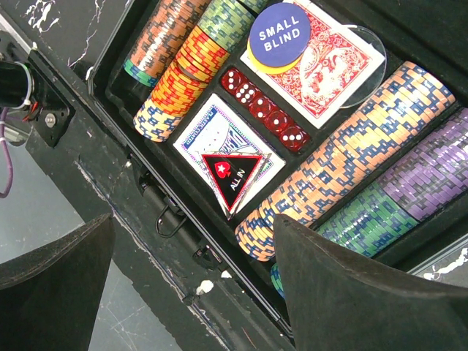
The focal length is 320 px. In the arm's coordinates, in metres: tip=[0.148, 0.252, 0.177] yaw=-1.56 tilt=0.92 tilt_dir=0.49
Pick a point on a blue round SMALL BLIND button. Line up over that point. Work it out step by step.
Blue round SMALL BLIND button: at (279, 28)
Going straight down, the gripper lands at: (273, 189)
Error right in the picture ≈ 0.004 m
Error up in the picture ≈ 0.126 m
Picture right, in the arm's axes = (cos(yaw), sin(yaw)) = (cos(-1.56), sin(-1.56)) = (0.011, -1.000)
Picture up, in the arm's axes = (-sin(yaw), cos(yaw)) = (1.000, 0.011)
Move = error right * picture right + error up * picture up = 0.004 * (0.011, -1.000) + 0.126 * (1.000, 0.011) = (0.126, -0.003) m
Goal = tip + move = (0.148, 0.252) + (0.126, -0.003) = (0.274, 0.249) m
Length of the move = sqrt(0.126^2 + (-0.003)^2) = 0.126 m
Lined up already (within 0.02 m)? 0.126 >= 0.02, so no
